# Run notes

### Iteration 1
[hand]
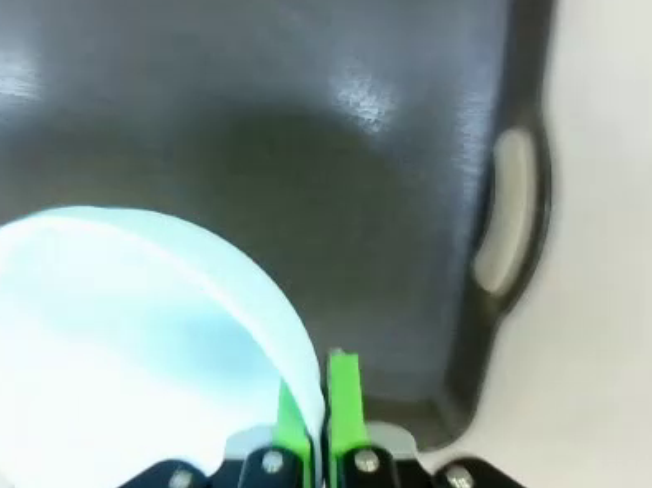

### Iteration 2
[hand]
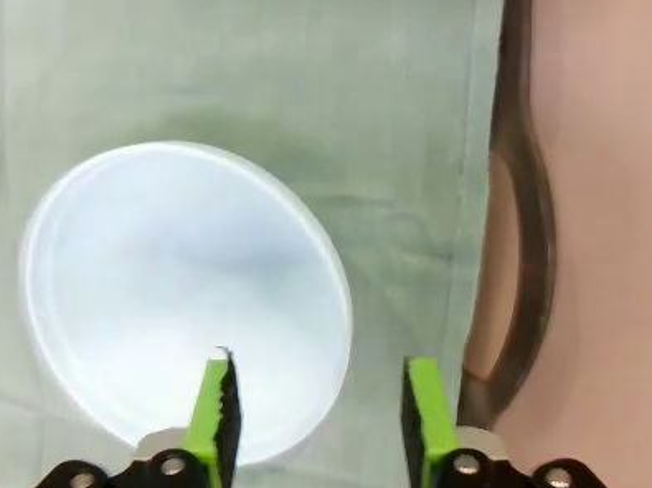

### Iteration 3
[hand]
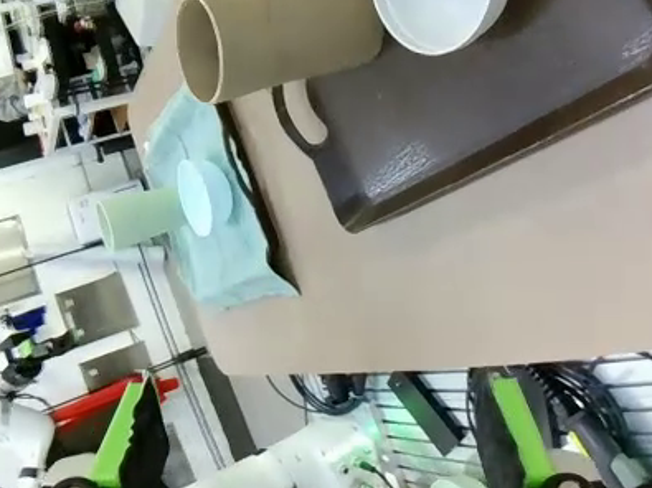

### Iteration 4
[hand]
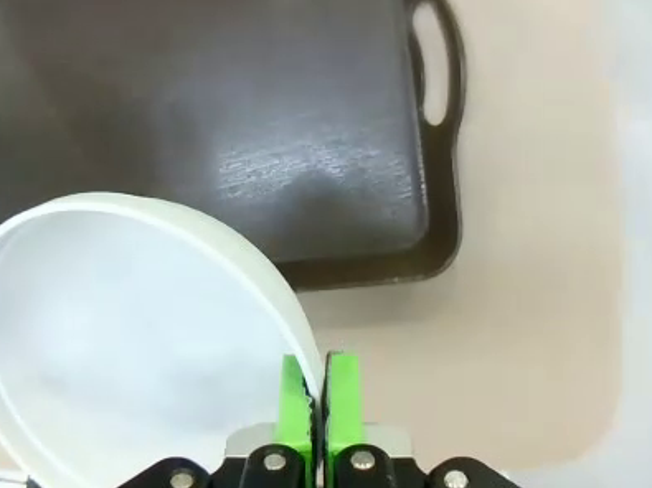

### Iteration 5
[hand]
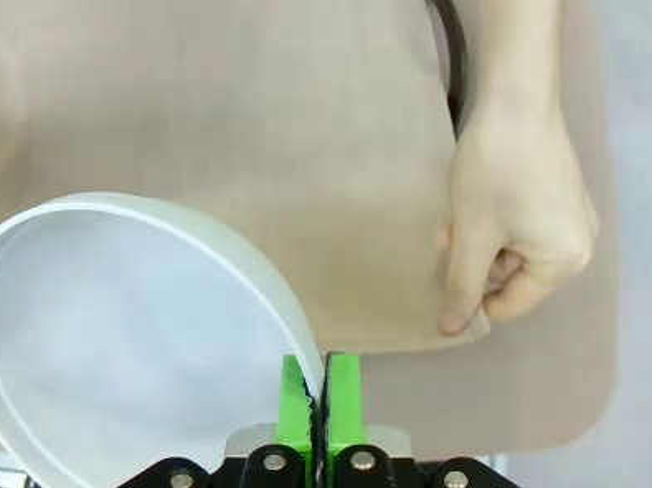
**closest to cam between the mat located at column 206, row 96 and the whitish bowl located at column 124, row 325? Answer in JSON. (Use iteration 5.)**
{"estimate": "whitish bowl"}

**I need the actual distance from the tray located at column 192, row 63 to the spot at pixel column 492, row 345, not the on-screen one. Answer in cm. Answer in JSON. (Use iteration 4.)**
{"estimate_cm": 30}

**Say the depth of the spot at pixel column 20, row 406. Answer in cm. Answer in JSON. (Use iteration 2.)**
{"estimate_cm": 29}

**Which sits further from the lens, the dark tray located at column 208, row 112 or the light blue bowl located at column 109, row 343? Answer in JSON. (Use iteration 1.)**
{"estimate": "dark tray"}

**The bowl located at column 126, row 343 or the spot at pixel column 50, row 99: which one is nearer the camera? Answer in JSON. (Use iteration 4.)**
{"estimate": "bowl located at column 126, row 343"}

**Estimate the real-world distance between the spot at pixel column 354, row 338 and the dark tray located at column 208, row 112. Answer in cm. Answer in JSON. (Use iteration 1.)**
{"estimate_cm": 15}

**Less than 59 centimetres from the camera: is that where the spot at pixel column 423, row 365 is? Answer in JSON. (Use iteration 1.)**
{"estimate": true}

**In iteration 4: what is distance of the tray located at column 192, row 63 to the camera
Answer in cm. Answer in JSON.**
{"estimate_cm": 43}

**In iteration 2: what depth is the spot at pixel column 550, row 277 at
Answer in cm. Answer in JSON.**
{"estimate_cm": 21}

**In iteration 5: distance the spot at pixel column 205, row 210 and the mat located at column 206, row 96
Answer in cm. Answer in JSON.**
{"estimate_cm": 9}

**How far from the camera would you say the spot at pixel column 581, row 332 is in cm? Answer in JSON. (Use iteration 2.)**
{"estimate_cm": 21}

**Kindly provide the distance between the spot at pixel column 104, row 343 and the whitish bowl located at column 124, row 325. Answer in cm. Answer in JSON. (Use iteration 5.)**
{"estimate_cm": 1}

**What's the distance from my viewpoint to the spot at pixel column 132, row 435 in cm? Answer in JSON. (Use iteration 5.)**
{"estimate_cm": 19}

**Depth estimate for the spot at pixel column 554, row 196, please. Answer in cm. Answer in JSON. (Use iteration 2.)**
{"estimate_cm": 20}

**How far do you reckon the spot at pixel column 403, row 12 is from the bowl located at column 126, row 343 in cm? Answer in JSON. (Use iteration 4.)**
{"estimate_cm": 31}

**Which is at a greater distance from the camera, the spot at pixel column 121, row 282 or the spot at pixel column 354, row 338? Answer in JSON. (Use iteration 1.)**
{"estimate": "spot at pixel column 354, row 338"}

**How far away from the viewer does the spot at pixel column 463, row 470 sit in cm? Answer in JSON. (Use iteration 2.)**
{"estimate_cm": 10}

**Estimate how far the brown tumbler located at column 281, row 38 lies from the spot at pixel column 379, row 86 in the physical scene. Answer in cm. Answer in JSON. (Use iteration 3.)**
{"estimate_cm": 17}

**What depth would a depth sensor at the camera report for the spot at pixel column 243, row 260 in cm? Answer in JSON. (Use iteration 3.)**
{"estimate_cm": 82}

